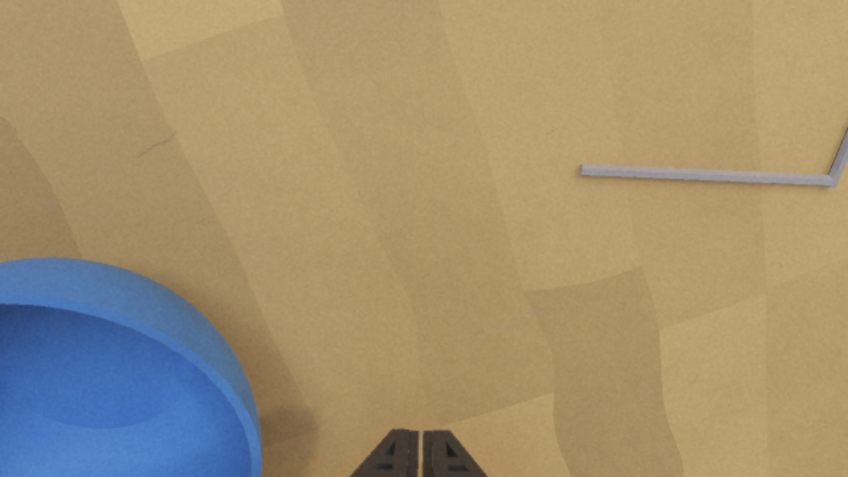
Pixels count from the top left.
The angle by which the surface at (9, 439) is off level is 53 deg.
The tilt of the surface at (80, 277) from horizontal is 79 deg.
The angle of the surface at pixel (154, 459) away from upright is 36 deg.
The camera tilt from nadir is 30 deg.
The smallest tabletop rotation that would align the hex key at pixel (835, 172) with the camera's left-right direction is 6 deg.
